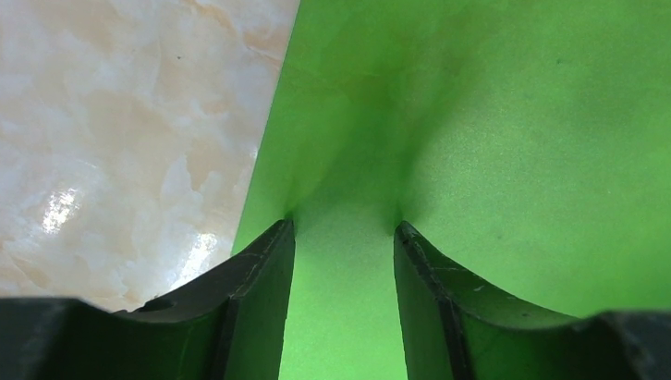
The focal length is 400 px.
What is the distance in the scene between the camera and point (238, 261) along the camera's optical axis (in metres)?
0.103

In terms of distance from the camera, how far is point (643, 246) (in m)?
0.154

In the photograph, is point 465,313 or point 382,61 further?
point 382,61

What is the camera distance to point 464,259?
0.521ft

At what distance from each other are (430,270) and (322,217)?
6.3 centimetres

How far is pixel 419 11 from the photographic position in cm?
11.5

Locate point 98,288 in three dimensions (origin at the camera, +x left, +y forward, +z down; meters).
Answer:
(0.100, 0.170, 0.041)

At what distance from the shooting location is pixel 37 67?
0.411 ft

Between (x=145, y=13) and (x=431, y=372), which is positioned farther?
(x=145, y=13)

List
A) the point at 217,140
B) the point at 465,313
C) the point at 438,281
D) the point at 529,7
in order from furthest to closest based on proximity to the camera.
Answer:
1. the point at 217,140
2. the point at 529,7
3. the point at 438,281
4. the point at 465,313

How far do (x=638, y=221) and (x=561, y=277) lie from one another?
1.39 inches

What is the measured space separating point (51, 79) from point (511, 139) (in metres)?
0.152

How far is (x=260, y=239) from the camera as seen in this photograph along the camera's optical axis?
0.394ft

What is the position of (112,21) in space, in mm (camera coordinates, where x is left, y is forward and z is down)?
(67, 118, -51)

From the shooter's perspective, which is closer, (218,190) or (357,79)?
(357,79)

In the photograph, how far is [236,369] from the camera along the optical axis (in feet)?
0.235

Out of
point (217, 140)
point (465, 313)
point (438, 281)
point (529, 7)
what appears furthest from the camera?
point (217, 140)

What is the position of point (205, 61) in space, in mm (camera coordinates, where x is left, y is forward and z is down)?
(40, 123, -40)

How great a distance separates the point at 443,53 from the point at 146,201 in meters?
0.116

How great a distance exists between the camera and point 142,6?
116 millimetres

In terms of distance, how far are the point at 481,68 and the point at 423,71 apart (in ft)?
0.059

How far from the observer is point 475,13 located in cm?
11.5

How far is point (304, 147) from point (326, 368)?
0.372 feet
